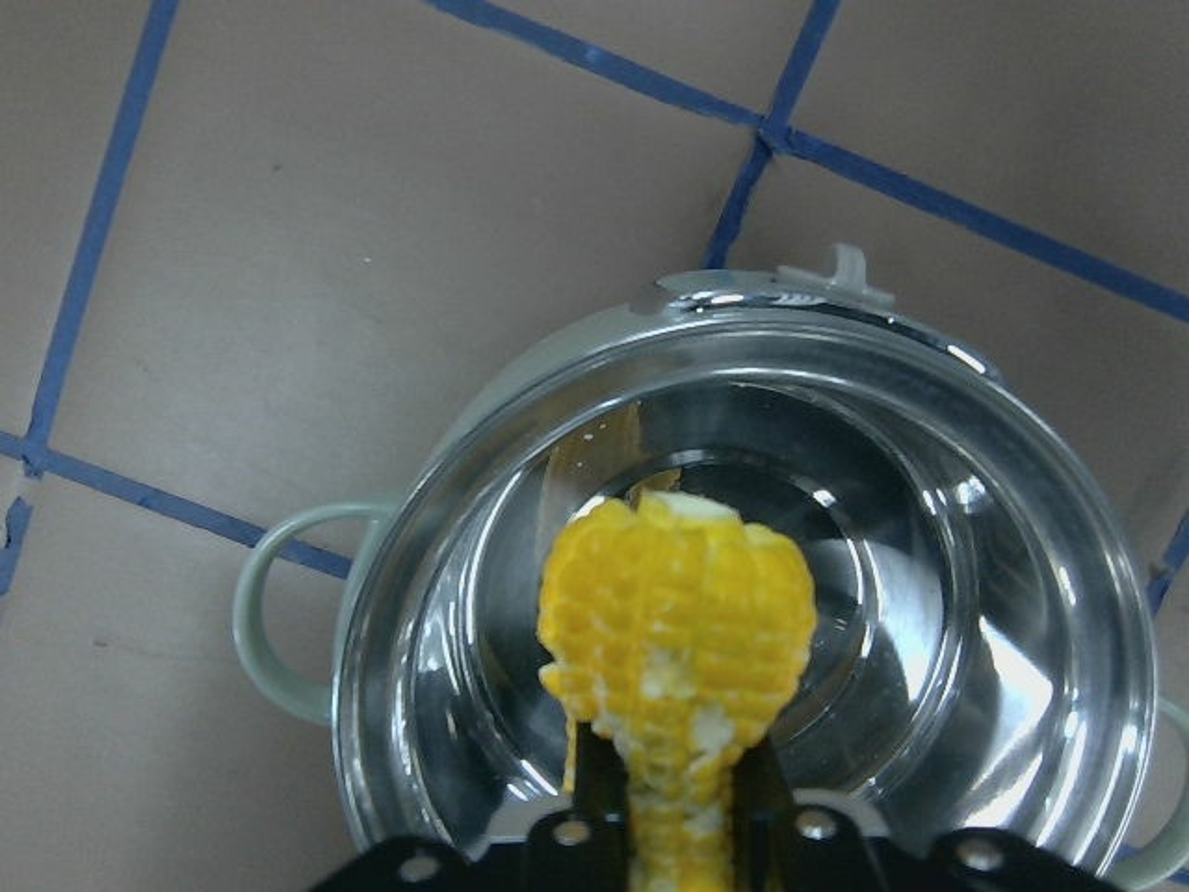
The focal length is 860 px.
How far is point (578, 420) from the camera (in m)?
0.246
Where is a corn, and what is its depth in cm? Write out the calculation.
Pixel: (679, 617)
Endpoints: (552, 655), (767, 728)
Size in the image = sqrt((767 - 552)**2 + (728 - 655)**2) = 227 px
True size ~ 3.6 cm
Distance from the camera = focal length * true size / size in the image = 860 * 3.6 / 227 = 13.6 cm
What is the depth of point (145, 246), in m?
0.363
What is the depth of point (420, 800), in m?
0.268
